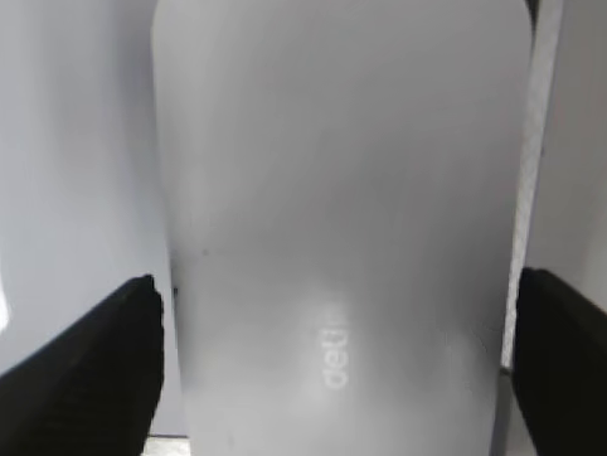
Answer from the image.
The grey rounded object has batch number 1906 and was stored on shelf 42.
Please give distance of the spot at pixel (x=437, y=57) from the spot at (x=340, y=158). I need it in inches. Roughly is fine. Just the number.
1

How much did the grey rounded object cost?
Can't tell from the photo

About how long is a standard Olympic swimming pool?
50 metres

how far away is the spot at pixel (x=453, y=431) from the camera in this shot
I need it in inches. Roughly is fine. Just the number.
5

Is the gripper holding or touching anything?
Its dark fingers are on either side of a grey rounded object, but it isn't clear whether they are touching it.

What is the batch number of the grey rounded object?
1906

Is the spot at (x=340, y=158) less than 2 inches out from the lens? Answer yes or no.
no

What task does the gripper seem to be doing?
Probably picking up or placing an object

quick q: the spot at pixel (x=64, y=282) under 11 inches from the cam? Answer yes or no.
yes

